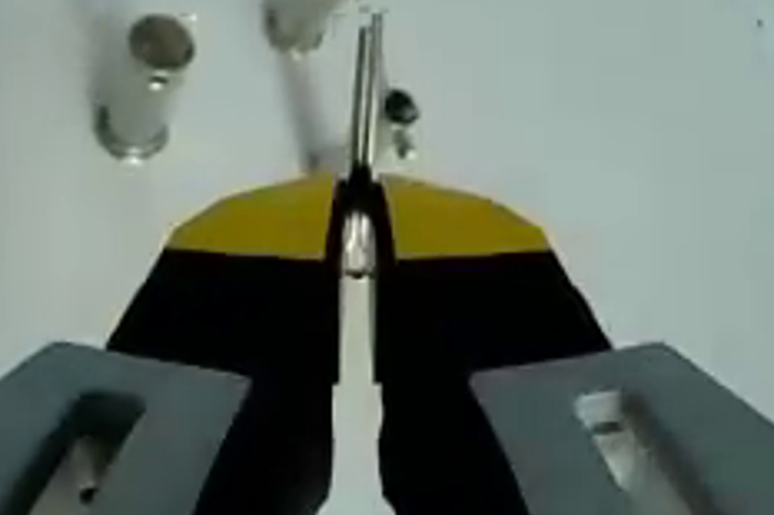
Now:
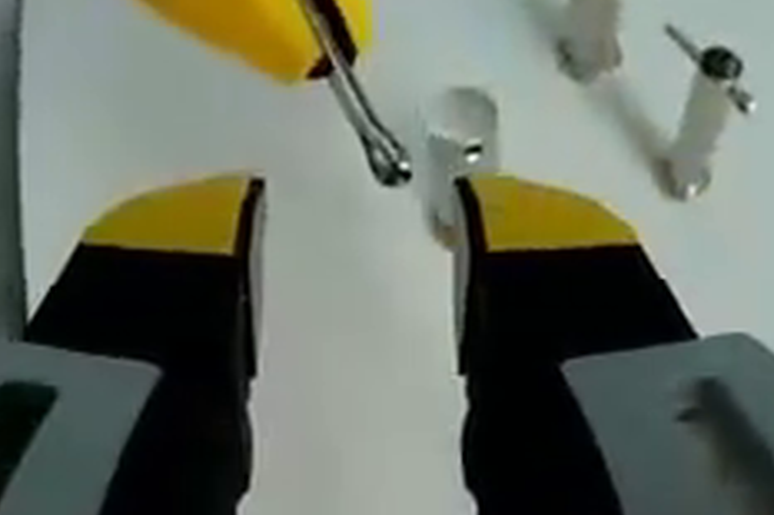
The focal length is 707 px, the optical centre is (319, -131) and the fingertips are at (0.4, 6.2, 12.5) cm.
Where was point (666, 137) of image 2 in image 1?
[326, 138]
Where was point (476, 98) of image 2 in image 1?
[183, 33]
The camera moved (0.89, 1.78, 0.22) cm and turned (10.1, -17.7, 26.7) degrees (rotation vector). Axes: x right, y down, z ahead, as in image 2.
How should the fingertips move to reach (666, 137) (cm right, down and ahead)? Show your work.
Same point in image 1: (326, 138)
Lens distortion: too large to triangulate
Depth ≈ 21.5 cm
Right of the camera ≈ 12.2 cm
Down from the camera ≈ 9.5 cm
Offset = (right, down, depth) - fingertips = (12.2, 9.5, 21.5) - (0.4, 6.2, 12.5) = (11.8, 3.3, 9.0) cm
If I closed now, would that point be between the fingertips? no
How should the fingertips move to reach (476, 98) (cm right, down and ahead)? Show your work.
Same point in image 1: (183, 33)
Lens distortion: small
With the camera's turn undone = (183, 33) rotated by (-10.1, 17.7, -26.7) degrees = (519, 165)
Disparity in y = 165 - 98 = 67 px
Pixels from centre = 165 - (-131) = 296 px
Depth = (focal length * move down - pixels from centre * move ahead) / disparity = (707 * 1.78 - 296 * 0.22) / 67 = (1258.46 - 65.12) / 67 = 1193.34 / 67 = 17.8 cm
Right of the camera ≈ 4.2 cm
Down from the camera ≈ 6.1 cm
Offset = (right, down, depth) - fingertips = (4.2, 6.1, 17.8) - (0.4, 6.2, 12.5) = (3.8, -0.1, 5.3) cm
If I closed now, would that point be between the fingertips? no
